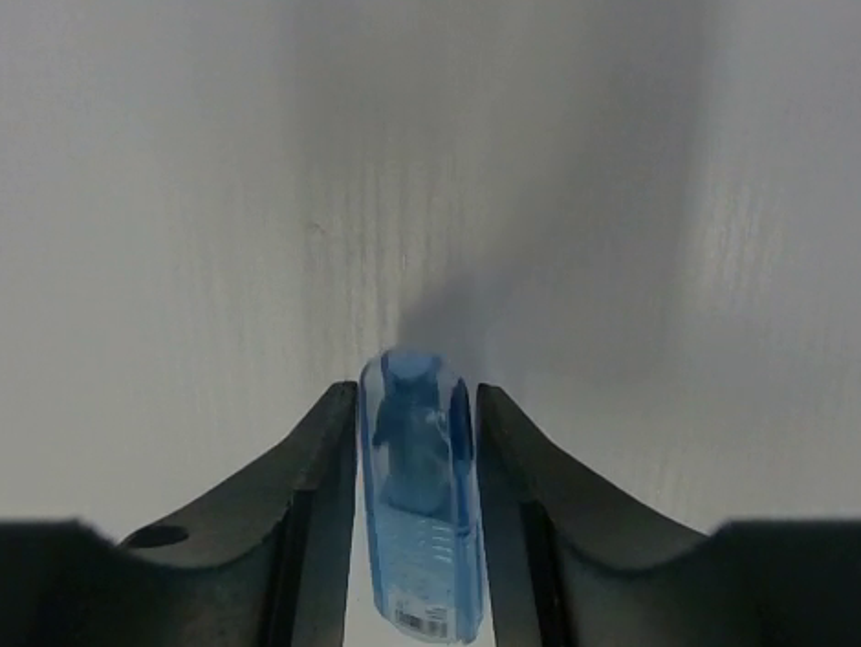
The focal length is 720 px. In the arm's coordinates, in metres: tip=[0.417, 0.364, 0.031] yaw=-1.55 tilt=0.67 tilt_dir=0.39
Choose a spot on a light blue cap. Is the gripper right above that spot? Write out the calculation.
Light blue cap: pixel (422, 501)
Spot straight below the gripper: (416, 400)
Error right in the picture ≈ 0.003 m
Error up in the picture ≈ -0.019 m
Picture right, in the arm's axes = (cos(yaw), sin(yaw)) = (cos(-1.55), sin(-1.55)) = (0.021, -1.000)
Picture up, in the arm's axes = (-sin(yaw), cos(yaw)) = (1.000, 0.021)
Move = error right × picture right + error up × picture up = 0.003 × (0.021, -1.000) + (-0.019) × (1.000, 0.021) = (-0.019, -0.003) m
Goal = tip + move = (0.417, 0.364) + (-0.019, -0.003) = (0.398, 0.361) m
Length of the move = √((-0.019)² + (-0.003)²) = 0.019 m
Lined up (within 0.02 m)? 0.019 < 0.02, so yes
